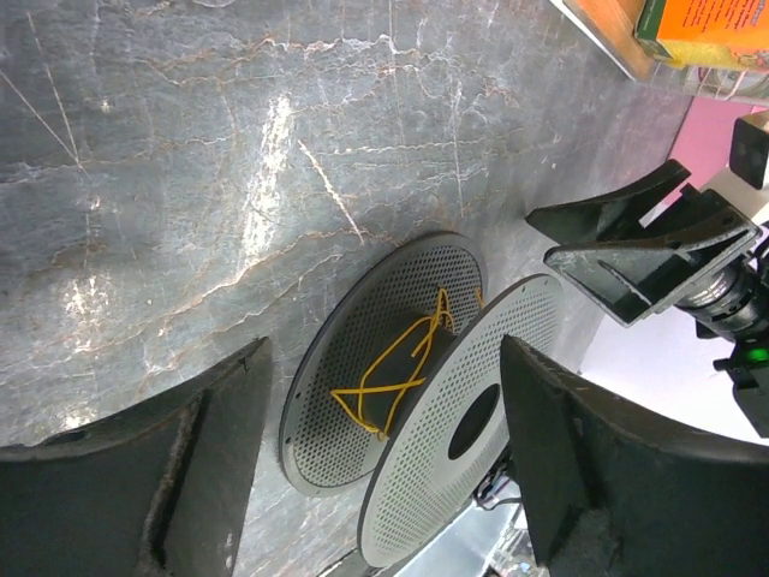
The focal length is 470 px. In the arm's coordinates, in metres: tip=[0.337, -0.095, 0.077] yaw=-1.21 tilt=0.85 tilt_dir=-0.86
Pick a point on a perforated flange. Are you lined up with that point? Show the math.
Perforated flange: pixel (327, 451)
Going straight down, the gripper lands at: (253, 268)
Gap right in the picture ≈ 0.028 m
Gap up in the picture ≈ -0.153 m
Picture right, in the arm's axes = (cos(yaw), sin(yaw)) = (cos(-1.21), sin(-1.21)) = (0.353, -0.936)
Picture up, in the arm's axes = (-sin(yaw), cos(yaw)) = (0.936, 0.353)
Move = gap right · picture right + gap up · picture up = 0.028 · (0.353, -0.936) + (-0.153) · (0.936, 0.353) = (-0.133, -0.080) m
Target = tip + move = (0.337, -0.095) + (-0.133, -0.080) = (0.204, -0.175) m
Distance to move = √((-0.133)² + (-0.080)²) = 0.155 m
Lined up (within 0.02 m)? 0.155 ≥ 0.02, so no
